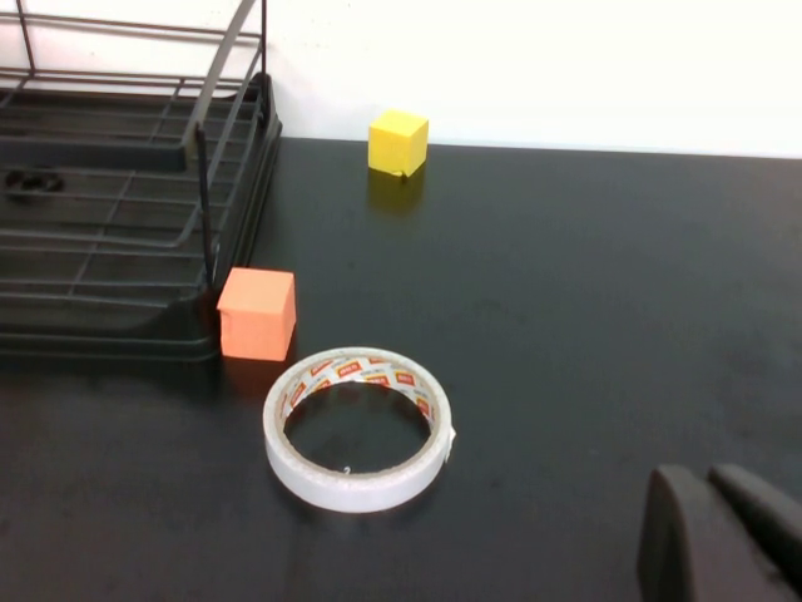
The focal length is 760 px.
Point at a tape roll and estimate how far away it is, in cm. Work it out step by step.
Pixel: (366, 492)
Opposite edges: (265, 445), (449, 414)
Size in pixels = sqrt((449 - 265)**2 + (445 - 414)**2) = 187 px
Real size ~ 9.6 cm
Distance = focal length * real size / size in pixels = 760 * 9.6 / 187 = 39.0 cm
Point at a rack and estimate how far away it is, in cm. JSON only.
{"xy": [148, 253], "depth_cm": 48.0}
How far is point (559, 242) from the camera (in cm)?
56.2
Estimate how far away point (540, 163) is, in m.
0.648
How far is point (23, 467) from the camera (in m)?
0.374
